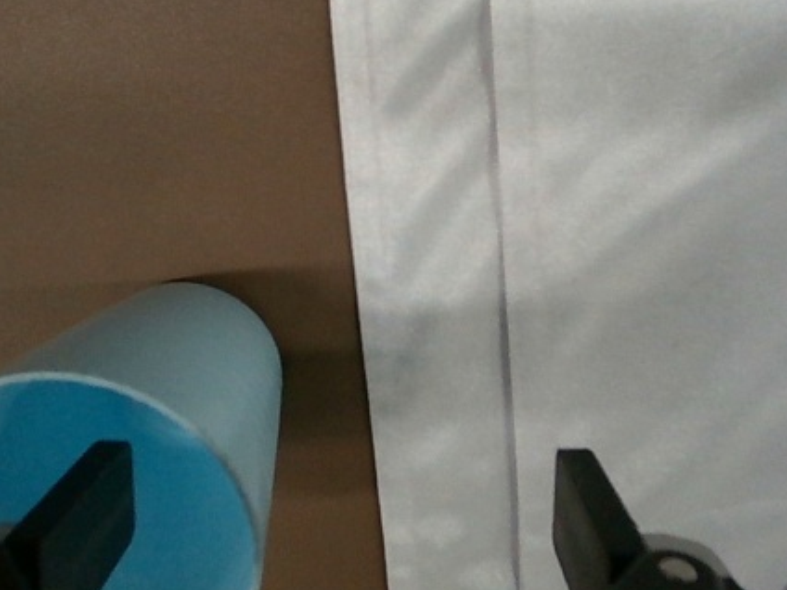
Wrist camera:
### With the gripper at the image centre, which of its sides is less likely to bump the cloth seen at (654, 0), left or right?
left

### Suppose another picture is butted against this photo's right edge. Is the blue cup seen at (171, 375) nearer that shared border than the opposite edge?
no

